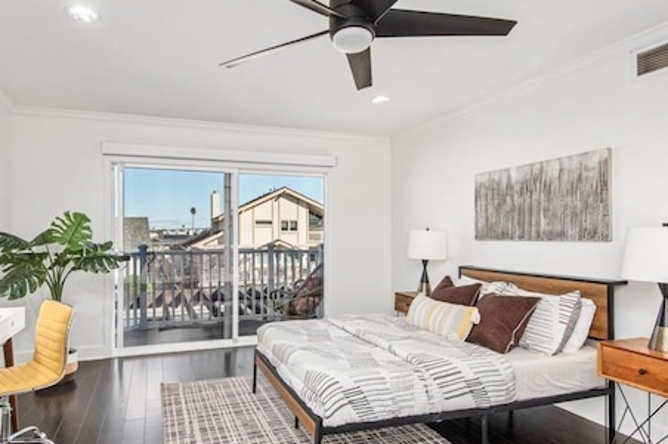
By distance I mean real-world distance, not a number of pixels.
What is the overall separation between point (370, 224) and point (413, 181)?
821 millimetres

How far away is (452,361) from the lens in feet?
8.92

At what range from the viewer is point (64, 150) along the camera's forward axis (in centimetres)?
449

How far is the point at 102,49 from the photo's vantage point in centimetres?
302

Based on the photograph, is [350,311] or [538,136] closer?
[538,136]

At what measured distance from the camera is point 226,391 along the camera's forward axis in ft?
11.9

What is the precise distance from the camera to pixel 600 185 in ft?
11.0

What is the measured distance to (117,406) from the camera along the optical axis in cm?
329

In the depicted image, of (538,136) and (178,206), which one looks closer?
(538,136)

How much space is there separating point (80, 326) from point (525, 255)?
4424 millimetres

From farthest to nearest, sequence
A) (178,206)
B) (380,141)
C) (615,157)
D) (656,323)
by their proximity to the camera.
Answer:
1. (380,141)
2. (178,206)
3. (615,157)
4. (656,323)

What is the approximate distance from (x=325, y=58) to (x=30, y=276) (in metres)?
3.12

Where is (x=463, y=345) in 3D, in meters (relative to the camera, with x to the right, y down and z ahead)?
(0.87, 0.85, 3.11)

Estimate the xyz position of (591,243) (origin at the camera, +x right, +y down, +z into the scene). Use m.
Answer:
(1.85, 0.16, 3.41)

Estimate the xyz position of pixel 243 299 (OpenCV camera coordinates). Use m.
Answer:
(-1.14, 0.96, 5.40)

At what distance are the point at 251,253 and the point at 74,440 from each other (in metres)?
2.98

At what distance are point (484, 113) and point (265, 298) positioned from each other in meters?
3.25

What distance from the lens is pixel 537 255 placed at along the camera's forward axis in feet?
12.6

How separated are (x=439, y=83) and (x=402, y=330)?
83.2 inches

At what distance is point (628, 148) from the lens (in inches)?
127

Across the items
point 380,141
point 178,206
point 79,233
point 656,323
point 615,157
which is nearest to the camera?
point 656,323

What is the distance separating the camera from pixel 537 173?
12.6 feet

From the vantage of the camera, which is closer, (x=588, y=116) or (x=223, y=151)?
(x=588, y=116)
